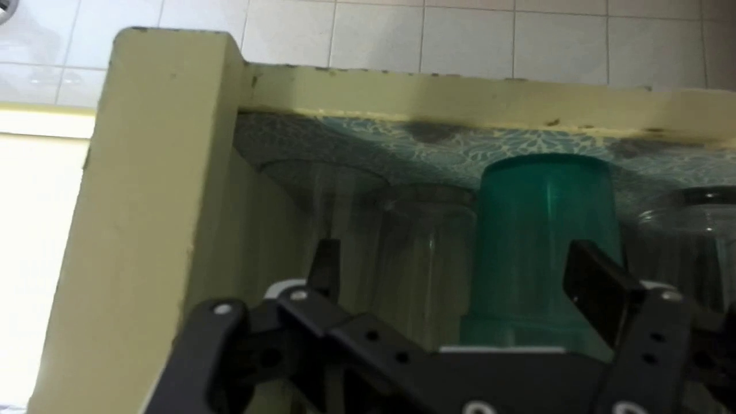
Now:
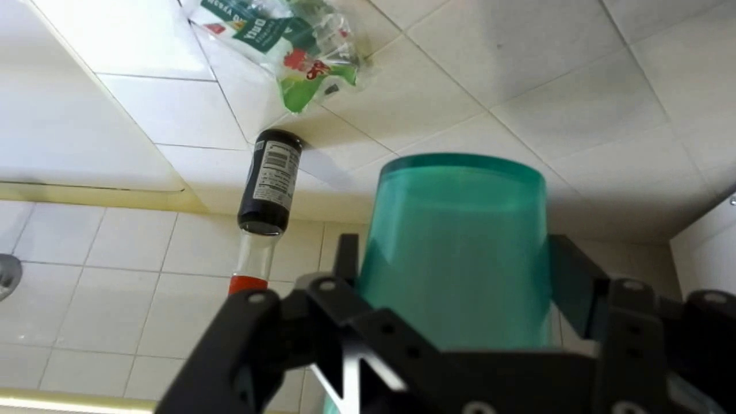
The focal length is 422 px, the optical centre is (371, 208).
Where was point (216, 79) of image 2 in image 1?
out of view
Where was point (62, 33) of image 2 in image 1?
out of view
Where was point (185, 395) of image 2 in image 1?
on the gripper
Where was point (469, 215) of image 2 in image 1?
moved
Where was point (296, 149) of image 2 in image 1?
out of view
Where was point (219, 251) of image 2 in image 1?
out of view
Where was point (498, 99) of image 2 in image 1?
out of view
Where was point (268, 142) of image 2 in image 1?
out of view
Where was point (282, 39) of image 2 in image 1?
out of view
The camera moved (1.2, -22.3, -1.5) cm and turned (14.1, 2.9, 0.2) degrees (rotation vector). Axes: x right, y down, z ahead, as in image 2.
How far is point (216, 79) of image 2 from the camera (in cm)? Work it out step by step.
In image 1: out of view, so can't triangulate
Estimated depth ~ 34.8 cm
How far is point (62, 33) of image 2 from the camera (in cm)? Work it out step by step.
In image 1: out of view, so can't triangulate
Estimated depth ~ 31.8 cm
